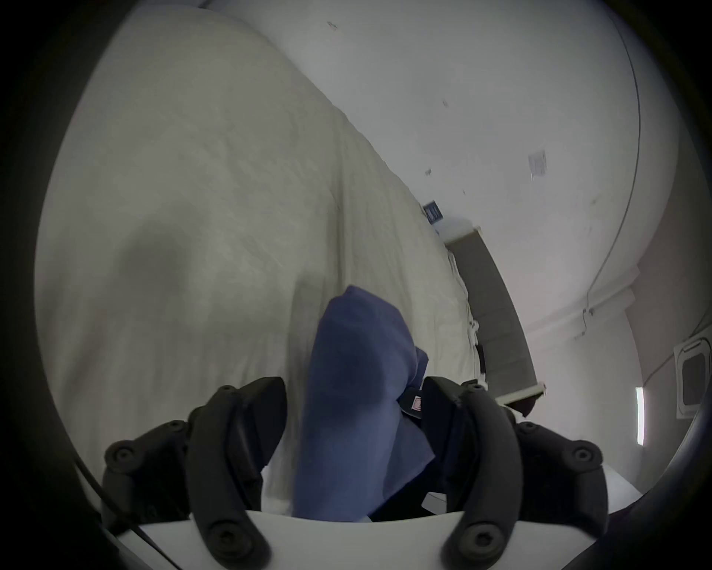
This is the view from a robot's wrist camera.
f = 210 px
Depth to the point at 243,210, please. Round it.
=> Maybe 15 cm.
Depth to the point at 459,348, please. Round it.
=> Maybe 70 cm.
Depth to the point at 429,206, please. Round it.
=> Maybe 132 cm.
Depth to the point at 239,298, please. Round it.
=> Maybe 13 cm.
